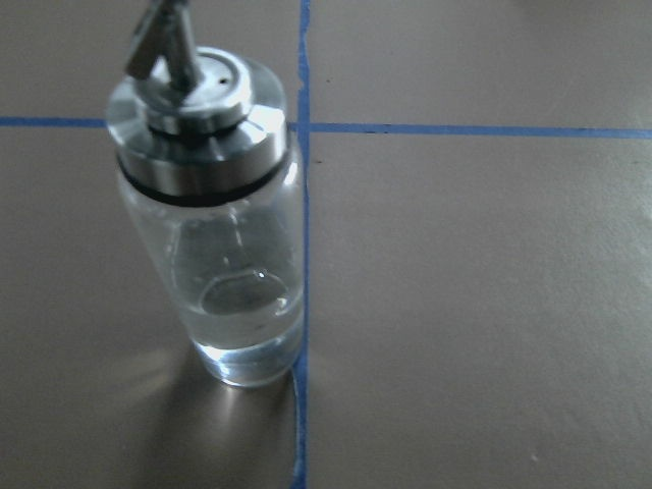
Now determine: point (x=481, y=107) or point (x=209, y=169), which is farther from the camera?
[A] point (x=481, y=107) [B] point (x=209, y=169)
[A]
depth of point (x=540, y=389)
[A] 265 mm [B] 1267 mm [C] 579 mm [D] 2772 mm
[A]
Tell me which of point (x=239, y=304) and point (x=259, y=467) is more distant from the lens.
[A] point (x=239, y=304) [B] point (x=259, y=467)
[B]
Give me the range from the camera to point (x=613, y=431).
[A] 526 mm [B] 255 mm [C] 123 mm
[B]
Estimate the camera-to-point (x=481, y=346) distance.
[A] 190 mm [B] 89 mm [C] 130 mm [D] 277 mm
[D]
